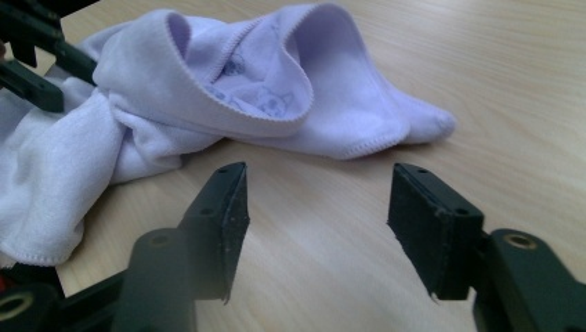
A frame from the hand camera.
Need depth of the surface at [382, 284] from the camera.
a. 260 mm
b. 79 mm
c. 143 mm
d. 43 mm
c
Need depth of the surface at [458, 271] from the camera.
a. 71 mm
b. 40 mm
a
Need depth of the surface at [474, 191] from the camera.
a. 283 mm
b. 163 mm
b
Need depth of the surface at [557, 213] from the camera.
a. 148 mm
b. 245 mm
a
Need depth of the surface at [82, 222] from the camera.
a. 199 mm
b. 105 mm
a
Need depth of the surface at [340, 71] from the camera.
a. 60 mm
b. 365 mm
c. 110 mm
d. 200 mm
d
